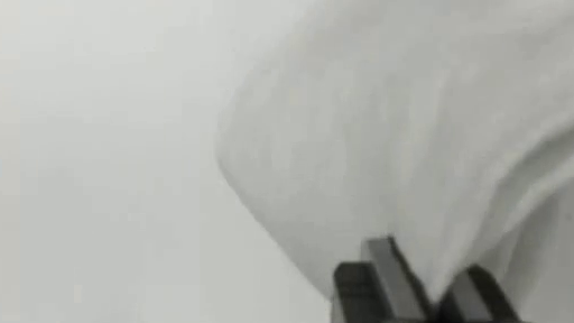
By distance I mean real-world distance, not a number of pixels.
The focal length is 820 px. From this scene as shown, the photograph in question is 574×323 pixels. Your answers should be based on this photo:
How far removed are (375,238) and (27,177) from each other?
0.443 meters

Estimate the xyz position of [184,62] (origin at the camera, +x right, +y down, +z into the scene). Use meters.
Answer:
(-0.062, -0.059, 0.494)

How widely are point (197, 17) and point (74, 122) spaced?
11.9 centimetres

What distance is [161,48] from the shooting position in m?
0.496

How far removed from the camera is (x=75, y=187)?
0.554 m

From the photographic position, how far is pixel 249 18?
47.0 cm

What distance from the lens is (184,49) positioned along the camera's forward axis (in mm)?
491

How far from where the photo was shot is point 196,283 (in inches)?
21.52

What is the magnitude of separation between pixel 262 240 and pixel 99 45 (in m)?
0.158

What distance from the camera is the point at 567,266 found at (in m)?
0.454

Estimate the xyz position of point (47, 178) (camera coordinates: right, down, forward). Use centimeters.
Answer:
(-16.5, 1.2, 56.0)

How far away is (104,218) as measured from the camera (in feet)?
1.821

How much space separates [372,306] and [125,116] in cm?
39.6

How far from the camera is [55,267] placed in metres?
0.585

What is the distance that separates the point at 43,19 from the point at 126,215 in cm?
13.7

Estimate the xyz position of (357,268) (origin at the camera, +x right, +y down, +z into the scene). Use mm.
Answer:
(14, 21, 162)

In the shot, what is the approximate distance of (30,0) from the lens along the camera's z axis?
0.516 meters
